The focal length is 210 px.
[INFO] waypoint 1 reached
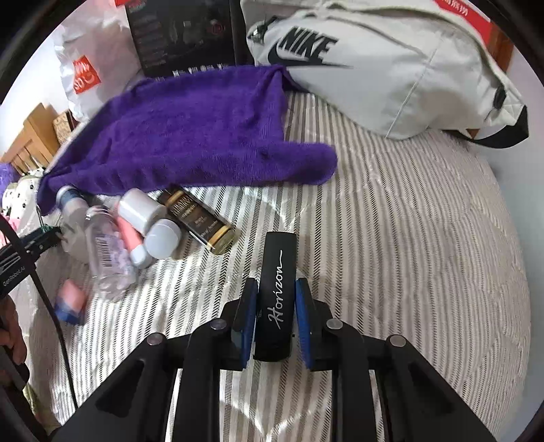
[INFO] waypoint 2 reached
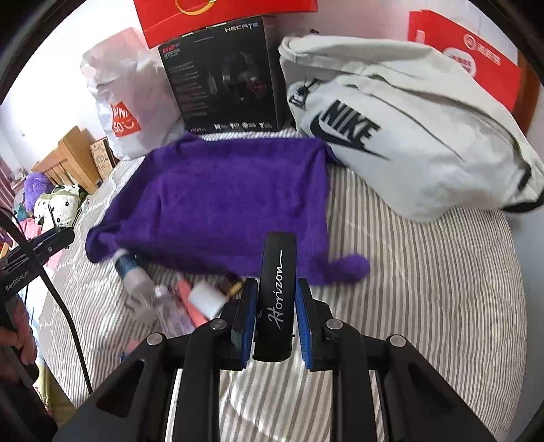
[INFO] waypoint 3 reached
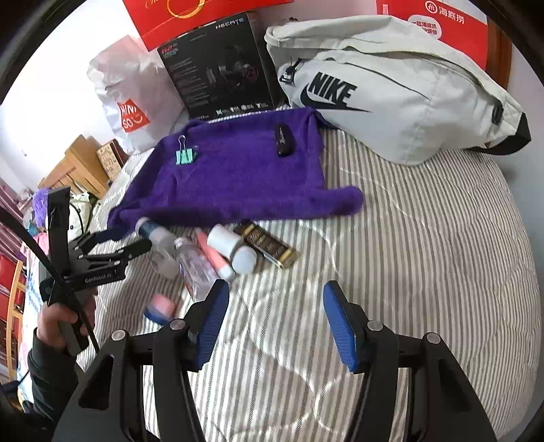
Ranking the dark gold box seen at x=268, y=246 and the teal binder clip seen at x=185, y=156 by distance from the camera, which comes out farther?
the teal binder clip
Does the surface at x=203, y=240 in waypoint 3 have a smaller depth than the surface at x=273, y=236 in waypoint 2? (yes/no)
no
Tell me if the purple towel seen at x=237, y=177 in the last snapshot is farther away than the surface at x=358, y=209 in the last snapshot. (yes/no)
yes
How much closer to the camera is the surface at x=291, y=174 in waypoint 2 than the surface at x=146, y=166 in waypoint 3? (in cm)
6.0 centimetres
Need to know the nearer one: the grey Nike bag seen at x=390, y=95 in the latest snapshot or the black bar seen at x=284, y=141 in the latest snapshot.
the grey Nike bag
